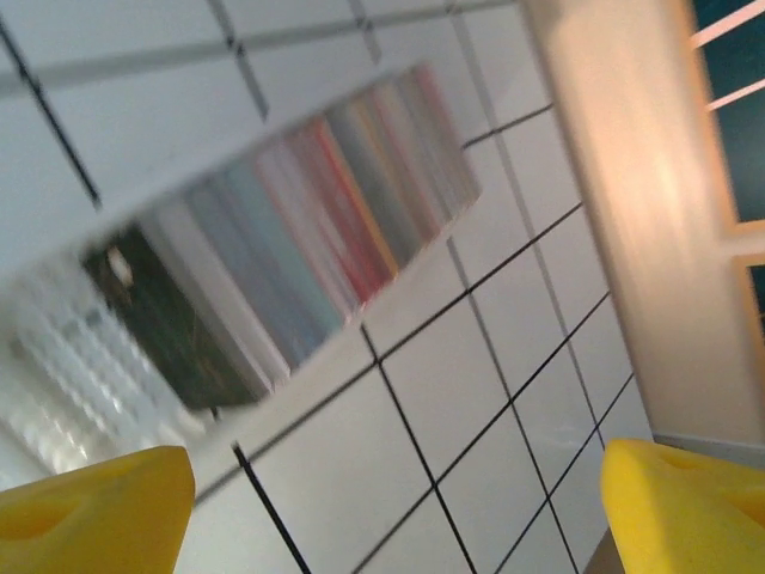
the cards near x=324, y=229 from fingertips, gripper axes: left by 29 millimeters; up by 2 millimeters; forward by 137 millimeters
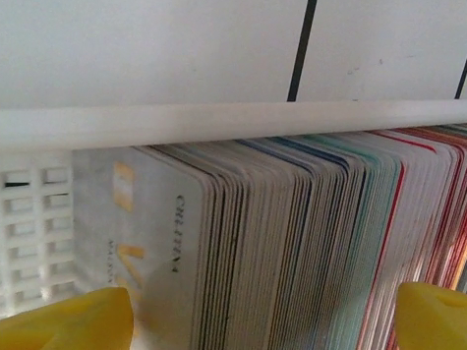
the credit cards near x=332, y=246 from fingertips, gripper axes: right by 17 millimeters; up by 13 millimeters; forward by 5 millimeters
